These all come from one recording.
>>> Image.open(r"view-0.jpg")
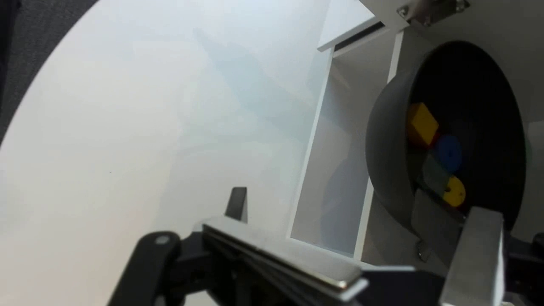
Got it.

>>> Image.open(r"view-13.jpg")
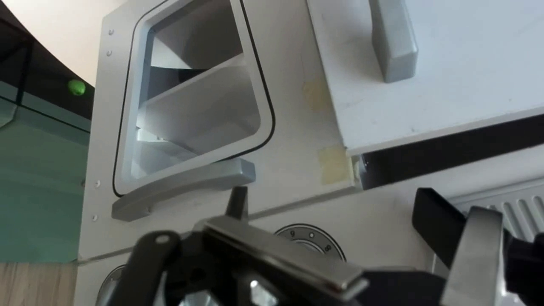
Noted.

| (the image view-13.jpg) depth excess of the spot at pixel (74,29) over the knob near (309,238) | 30.3 centimeters. |
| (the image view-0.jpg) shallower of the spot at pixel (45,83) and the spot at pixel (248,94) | The spot at pixel (45,83). |
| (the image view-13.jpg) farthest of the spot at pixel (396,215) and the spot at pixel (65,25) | The spot at pixel (65,25). |
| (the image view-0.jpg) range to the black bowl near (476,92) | 29.6 centimeters. |
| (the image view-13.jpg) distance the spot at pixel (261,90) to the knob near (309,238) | 12.9 centimeters. |
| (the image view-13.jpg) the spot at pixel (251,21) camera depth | 29.3 centimeters. |
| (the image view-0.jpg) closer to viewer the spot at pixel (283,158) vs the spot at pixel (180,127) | The spot at pixel (180,127). |
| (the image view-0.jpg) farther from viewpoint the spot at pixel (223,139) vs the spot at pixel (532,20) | The spot at pixel (223,139). |
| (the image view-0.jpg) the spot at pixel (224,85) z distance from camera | 41.4 centimeters. |
